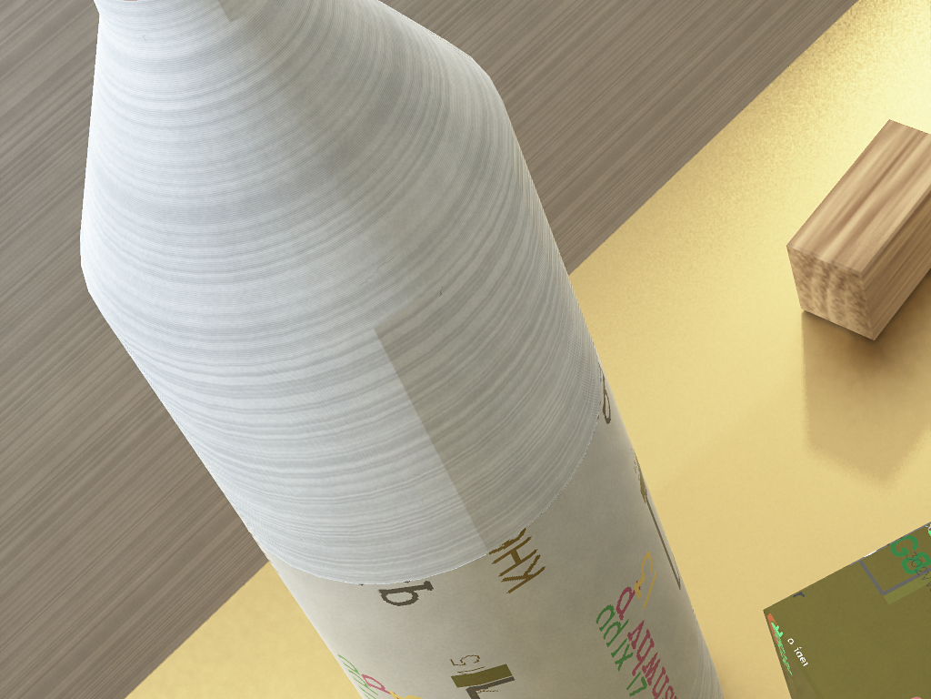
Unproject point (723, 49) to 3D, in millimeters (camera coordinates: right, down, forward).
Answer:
(141, -164, 1066)

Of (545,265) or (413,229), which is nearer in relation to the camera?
(413,229)

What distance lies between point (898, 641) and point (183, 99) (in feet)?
0.559

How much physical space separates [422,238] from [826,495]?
0.857ft

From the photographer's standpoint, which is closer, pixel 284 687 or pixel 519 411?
pixel 519 411

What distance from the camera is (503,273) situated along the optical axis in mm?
366

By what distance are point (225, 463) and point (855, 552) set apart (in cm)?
23.8

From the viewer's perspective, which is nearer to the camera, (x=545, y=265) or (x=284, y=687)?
(x=545, y=265)

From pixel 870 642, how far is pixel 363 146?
0.453 feet

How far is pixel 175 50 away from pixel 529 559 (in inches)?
5.64

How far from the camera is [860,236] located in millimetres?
587

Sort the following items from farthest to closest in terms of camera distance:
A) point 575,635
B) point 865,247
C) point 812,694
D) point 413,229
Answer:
point 865,247 → point 575,635 → point 812,694 → point 413,229

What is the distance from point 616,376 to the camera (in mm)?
623

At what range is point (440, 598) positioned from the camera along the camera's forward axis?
413mm

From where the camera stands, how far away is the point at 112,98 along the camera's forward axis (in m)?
0.340

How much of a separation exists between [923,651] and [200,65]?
17.5cm

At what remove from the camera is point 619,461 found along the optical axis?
436 millimetres

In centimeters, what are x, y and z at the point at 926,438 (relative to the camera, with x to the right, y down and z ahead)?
(13.7, 2.6, 57.6)

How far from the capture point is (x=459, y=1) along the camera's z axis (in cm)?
90.9

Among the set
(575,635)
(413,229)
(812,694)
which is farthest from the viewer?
(575,635)

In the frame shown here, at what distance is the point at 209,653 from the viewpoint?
0.601m

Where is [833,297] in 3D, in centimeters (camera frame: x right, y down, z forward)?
(11.3, -1.6, 59.8)

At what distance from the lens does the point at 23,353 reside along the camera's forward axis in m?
0.829
